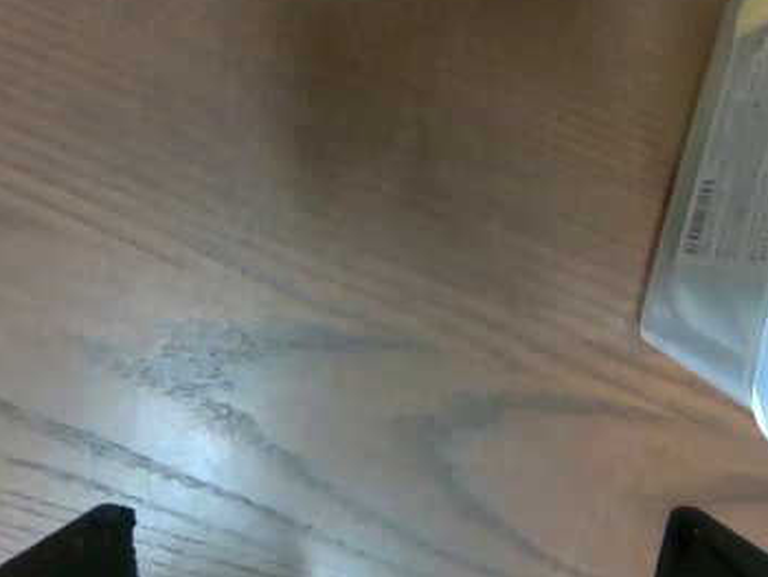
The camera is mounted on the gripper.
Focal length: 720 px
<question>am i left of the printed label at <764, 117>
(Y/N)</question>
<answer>Y</answer>
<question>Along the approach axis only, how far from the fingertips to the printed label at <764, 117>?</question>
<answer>13.7 cm</answer>
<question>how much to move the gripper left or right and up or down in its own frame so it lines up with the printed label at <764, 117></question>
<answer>11.0 cm to the right and 2.8 cm up</answer>
